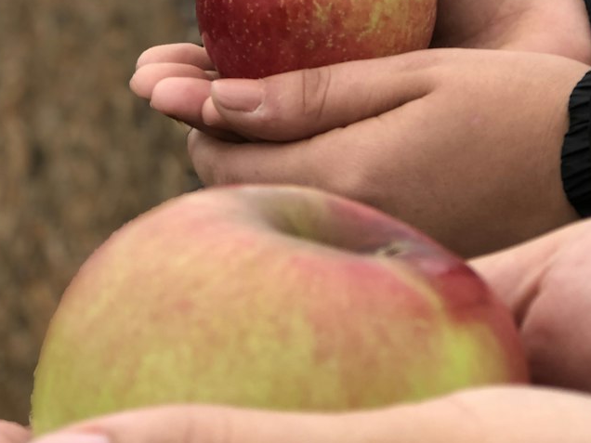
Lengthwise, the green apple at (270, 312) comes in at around 74 mm.
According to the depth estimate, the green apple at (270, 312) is 319 mm from the camera.
